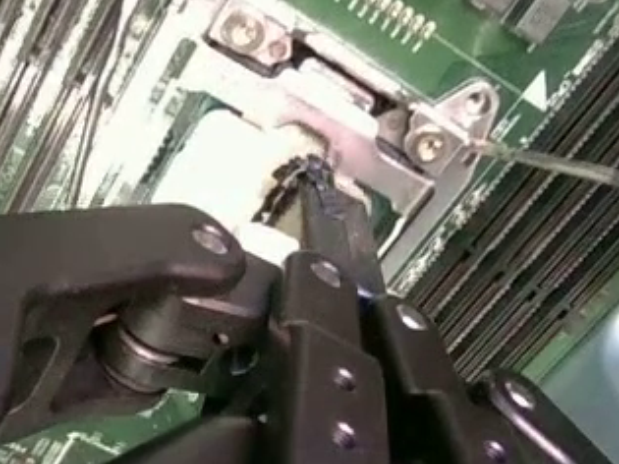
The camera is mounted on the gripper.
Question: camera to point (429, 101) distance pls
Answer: about 17.3 cm

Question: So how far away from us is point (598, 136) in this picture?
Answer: about 17.7 cm

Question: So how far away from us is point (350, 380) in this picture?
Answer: about 9.7 cm

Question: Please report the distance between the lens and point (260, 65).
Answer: about 16.5 cm

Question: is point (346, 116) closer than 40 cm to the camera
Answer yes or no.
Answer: yes

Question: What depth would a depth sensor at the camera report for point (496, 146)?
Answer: about 16.8 cm

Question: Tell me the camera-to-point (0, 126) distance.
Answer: about 16.7 cm

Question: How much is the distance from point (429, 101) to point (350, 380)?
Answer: about 9.1 cm

